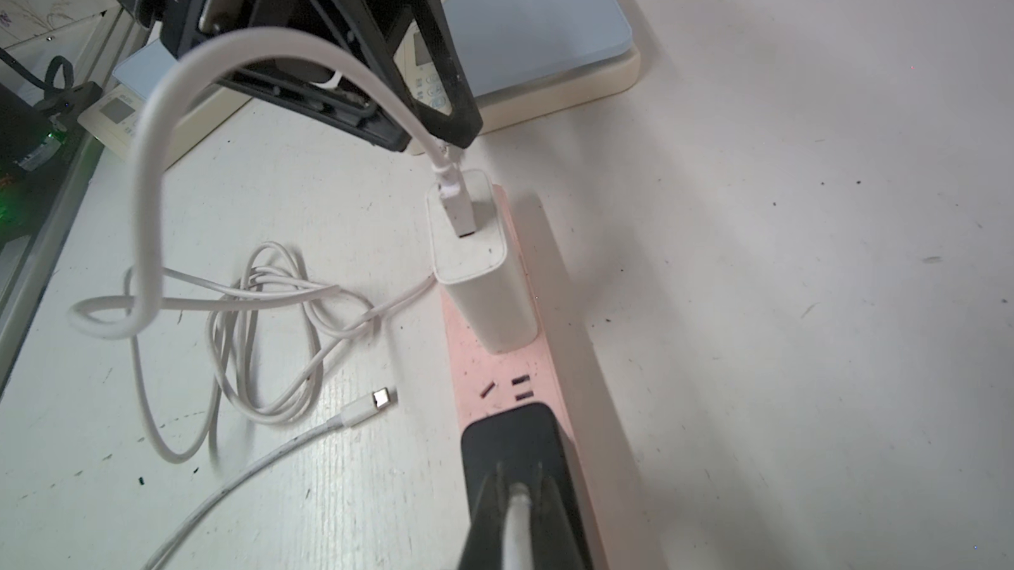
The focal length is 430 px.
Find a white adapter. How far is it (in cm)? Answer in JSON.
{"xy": [476, 262], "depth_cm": 13.7}
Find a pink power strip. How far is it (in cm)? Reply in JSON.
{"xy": [484, 373], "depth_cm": 18.0}
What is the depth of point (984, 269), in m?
0.188
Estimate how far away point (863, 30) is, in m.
0.275
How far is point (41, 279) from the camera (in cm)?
32.2
